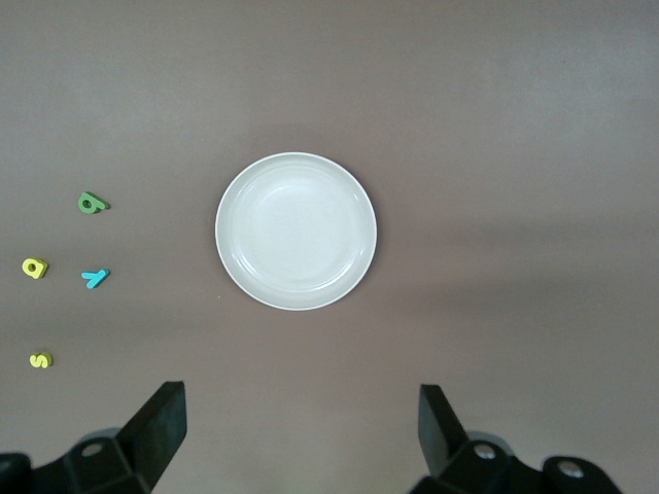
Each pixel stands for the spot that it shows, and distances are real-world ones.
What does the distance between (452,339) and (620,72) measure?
0.38m

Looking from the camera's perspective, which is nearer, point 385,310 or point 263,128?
point 263,128

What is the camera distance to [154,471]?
123 millimetres

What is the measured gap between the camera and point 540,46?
459 mm

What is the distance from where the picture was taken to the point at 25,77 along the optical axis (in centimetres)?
47.5

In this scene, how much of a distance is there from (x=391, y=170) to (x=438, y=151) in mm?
60

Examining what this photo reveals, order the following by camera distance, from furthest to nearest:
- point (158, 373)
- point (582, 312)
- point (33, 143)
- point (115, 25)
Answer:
point (158, 373), point (582, 312), point (33, 143), point (115, 25)

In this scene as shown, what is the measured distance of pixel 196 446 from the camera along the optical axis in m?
0.59

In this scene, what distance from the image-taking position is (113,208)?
1.678 feet

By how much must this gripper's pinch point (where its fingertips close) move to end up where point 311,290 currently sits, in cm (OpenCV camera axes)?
(-1.6, -0.5, 35.9)

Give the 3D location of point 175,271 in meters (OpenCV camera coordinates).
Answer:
(-0.209, 0.030, 0.530)

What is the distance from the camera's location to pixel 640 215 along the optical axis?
502 millimetres

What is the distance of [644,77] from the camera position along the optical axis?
1.527ft

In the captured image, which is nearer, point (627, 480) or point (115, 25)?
point (115, 25)

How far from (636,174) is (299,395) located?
529 mm

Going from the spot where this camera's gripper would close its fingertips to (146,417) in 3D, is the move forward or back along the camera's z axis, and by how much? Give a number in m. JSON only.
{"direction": "back", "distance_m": 0.042}

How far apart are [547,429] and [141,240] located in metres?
0.63

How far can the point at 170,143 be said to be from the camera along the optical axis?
491 mm

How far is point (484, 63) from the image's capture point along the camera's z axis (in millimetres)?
464

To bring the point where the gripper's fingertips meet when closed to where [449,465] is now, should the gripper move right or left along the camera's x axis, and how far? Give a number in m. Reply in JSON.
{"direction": "right", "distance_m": 0.041}

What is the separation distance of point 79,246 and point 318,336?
340 millimetres

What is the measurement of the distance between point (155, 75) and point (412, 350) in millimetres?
479

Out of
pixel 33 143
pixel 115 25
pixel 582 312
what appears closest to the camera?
pixel 115 25

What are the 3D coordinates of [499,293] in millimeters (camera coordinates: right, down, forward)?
(223, 60, 528)

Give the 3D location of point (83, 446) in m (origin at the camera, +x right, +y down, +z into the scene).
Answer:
(-0.067, 0.053, 0.106)

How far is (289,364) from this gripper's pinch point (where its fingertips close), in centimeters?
41.1
